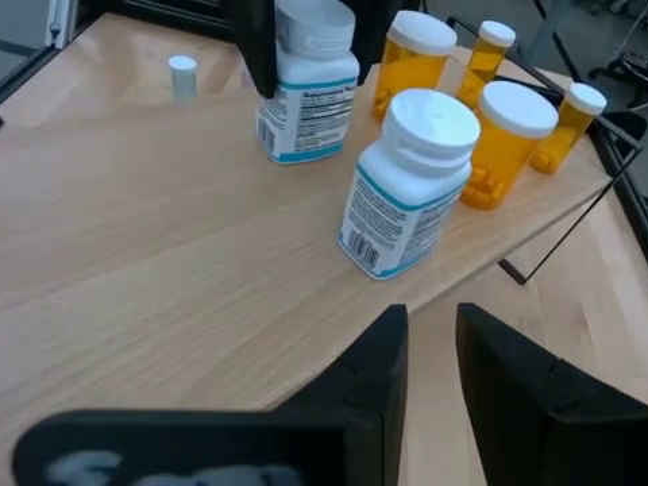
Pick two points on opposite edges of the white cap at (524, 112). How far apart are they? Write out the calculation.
Actual size ≈ 4.4 cm
Edge pixels: (482, 91), (554, 127)
Size in pixels = √((554 − 482)² + (127 − 91)²) = 80 px
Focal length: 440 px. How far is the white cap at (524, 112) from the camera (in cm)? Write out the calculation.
Depth = focal length × actual size / size in pixels = 440 × 4.4 / 80 = 24.2 cm
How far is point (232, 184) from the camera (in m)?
0.237
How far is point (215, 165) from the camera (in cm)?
24.3
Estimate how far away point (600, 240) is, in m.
0.526
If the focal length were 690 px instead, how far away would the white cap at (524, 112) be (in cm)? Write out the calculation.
Depth = focal length × actual size / size in pixels = 690 × 4.4 / 80 = 38.0 cm
